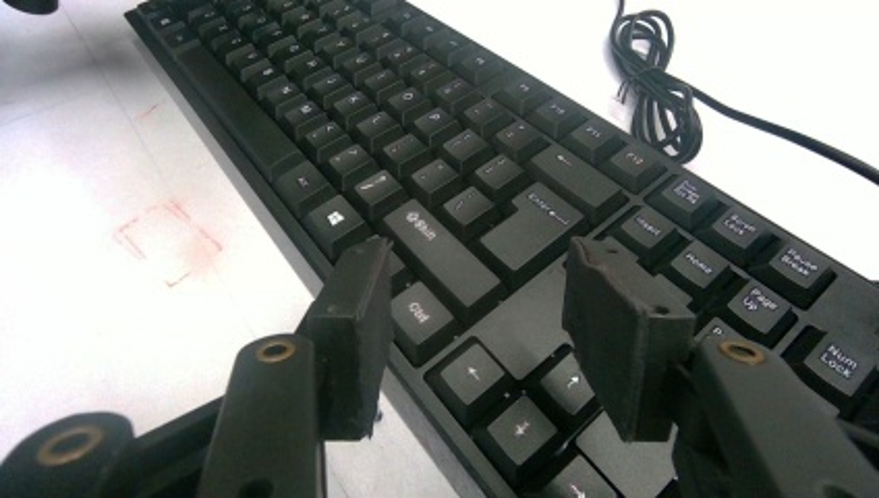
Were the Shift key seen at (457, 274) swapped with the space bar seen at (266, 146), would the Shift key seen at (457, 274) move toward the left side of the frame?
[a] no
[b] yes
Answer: [b]
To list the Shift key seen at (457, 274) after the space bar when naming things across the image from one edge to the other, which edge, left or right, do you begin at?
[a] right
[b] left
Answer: [b]
